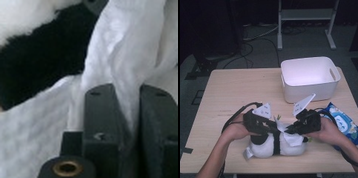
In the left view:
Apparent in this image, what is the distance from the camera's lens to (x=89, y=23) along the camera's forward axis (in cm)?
17.5

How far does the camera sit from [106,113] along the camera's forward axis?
86 mm

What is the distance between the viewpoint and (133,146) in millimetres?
93

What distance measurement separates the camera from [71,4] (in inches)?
7.09

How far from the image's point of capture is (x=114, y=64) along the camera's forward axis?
10.2 cm

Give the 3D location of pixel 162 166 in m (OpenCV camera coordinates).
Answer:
(0.015, 0.016, 0.072)

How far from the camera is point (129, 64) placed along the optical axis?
100 millimetres

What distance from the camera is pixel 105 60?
0.104 m

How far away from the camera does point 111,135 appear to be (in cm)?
7.6

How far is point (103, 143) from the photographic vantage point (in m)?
0.073
